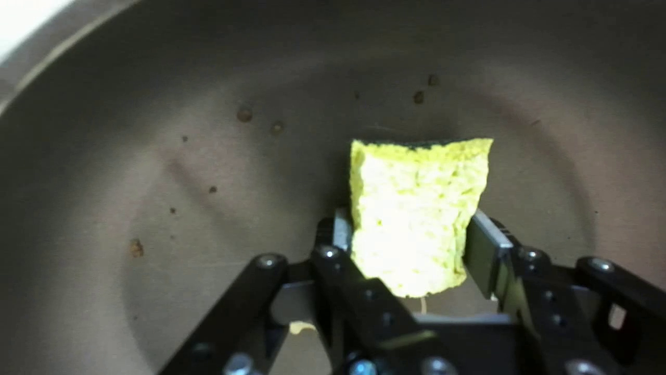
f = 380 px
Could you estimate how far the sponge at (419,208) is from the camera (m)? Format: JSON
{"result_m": 0.14}

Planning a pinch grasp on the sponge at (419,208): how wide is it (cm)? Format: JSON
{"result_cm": 5}

